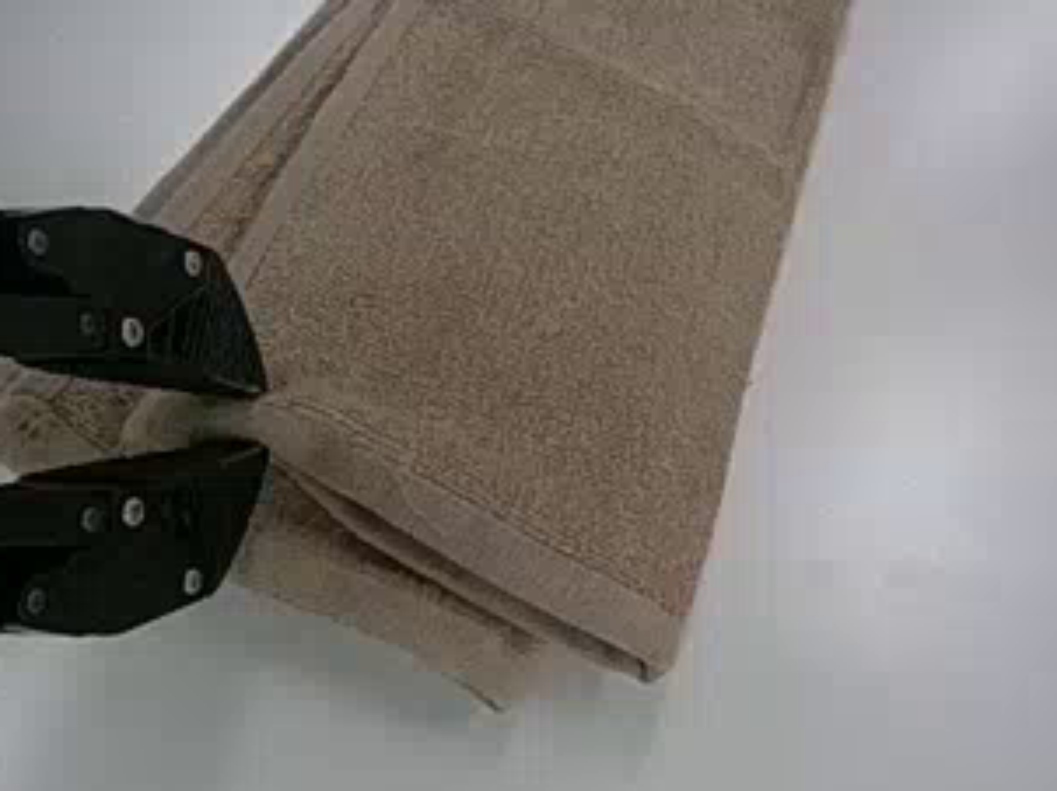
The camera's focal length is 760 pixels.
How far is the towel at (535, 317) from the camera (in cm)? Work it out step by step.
Real span ~ 19.3 cm
Edge pixels: (146, 216), (748, 373)
Apparent span = sqrt((748 - 146)**2 + (373 - 216)**2) = 622 px
Depth = focal length * real span / apparent span = 760 * 19.3 / 622 = 23.6 cm
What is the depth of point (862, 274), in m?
0.312
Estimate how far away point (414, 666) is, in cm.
20.9
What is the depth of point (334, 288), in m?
0.219
